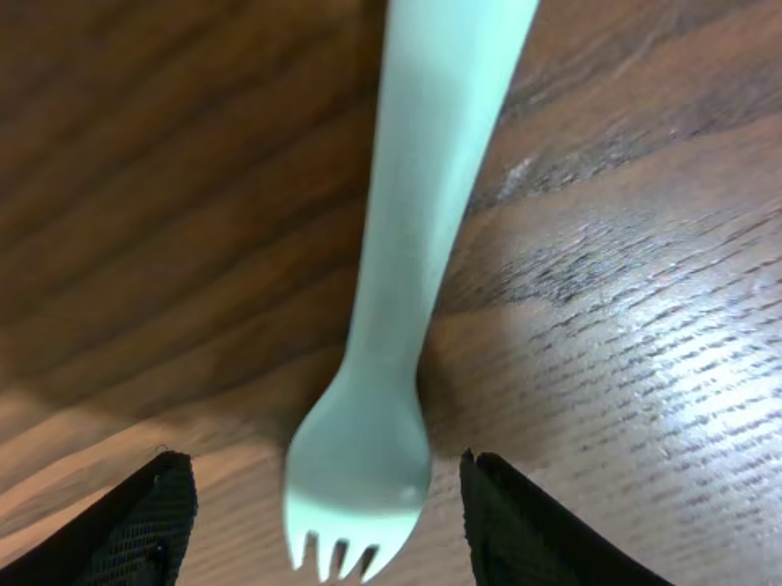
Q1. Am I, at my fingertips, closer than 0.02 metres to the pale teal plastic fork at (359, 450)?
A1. yep

